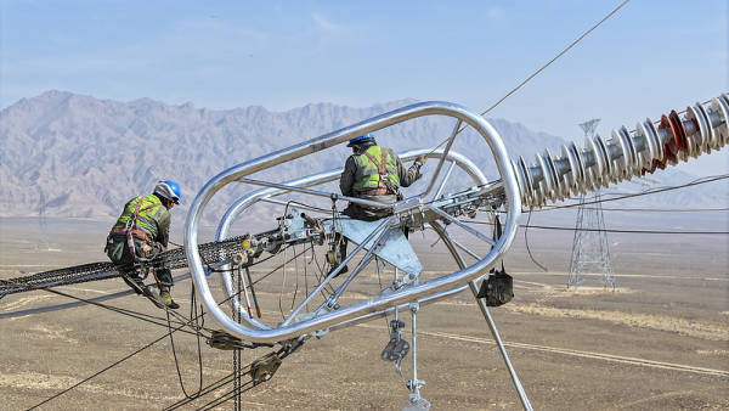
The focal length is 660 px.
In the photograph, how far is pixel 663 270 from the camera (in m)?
68.8

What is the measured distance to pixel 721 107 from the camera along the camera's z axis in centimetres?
571

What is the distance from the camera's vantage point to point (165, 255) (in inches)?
305

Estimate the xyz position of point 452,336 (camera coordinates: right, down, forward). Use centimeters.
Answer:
(414, 614, 3114)

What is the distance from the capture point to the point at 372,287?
4656 centimetres

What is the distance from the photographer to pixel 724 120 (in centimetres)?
570

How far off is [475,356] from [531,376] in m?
3.00

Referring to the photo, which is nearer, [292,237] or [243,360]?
[292,237]

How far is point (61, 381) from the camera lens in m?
22.3

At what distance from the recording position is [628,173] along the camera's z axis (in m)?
6.18

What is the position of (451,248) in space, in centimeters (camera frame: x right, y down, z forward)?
(102, 50, 775)

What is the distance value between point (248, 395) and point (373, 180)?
1612 centimetres

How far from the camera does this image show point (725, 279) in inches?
2395

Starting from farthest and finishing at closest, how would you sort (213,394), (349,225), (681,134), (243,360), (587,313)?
(587,313)
(243,360)
(213,394)
(349,225)
(681,134)

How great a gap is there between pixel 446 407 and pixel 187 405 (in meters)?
8.14

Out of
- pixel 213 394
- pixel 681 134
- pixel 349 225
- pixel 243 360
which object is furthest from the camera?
pixel 243 360

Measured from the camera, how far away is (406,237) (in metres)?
7.27

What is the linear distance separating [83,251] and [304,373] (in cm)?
6247

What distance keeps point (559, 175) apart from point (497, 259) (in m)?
1.31

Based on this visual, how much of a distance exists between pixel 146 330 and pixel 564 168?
95.7ft

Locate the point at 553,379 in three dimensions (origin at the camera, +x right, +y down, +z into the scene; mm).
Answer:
(6929, 6394, 24281)

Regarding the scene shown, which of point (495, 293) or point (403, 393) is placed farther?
point (403, 393)

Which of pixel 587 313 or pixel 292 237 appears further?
pixel 587 313
